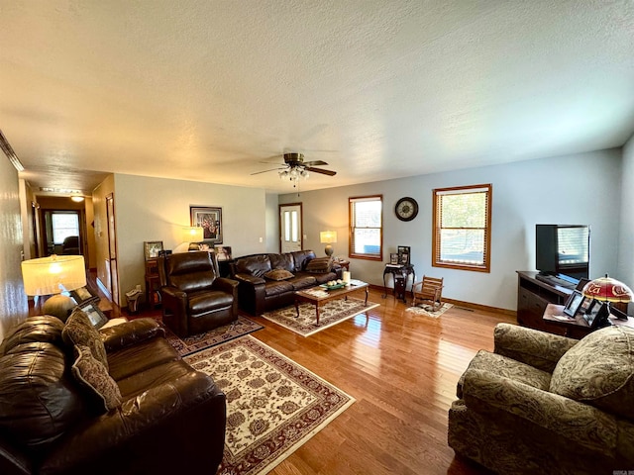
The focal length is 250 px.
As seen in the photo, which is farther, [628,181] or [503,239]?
[503,239]

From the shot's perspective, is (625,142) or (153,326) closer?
(153,326)

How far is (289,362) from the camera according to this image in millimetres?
2770

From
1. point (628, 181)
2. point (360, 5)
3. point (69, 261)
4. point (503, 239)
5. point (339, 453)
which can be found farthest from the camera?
point (503, 239)

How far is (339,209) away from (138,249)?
4379 millimetres

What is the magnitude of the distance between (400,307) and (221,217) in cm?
423

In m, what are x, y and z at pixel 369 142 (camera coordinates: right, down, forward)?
(0.61, -1.12, 2.99)

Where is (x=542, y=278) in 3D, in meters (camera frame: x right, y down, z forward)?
(2.97, 0.54, 3.34)

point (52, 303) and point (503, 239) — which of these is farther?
point (503, 239)

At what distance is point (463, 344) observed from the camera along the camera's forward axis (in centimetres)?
317

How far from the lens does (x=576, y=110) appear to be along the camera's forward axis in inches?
85.7

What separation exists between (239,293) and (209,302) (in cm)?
98

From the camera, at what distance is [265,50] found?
1.38 meters

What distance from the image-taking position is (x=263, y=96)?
187 cm

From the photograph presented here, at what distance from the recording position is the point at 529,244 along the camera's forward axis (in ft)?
13.1

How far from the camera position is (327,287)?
4180mm

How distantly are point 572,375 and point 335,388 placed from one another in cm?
168

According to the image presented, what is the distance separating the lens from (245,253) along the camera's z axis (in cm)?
625

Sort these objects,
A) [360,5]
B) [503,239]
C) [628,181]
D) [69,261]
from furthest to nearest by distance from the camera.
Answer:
1. [503,239]
2. [628,181]
3. [69,261]
4. [360,5]

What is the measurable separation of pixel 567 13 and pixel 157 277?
5.49 m

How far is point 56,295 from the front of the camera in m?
2.63

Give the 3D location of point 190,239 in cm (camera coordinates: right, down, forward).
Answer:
(-247, 5, 497)

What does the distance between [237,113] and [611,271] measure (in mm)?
5151
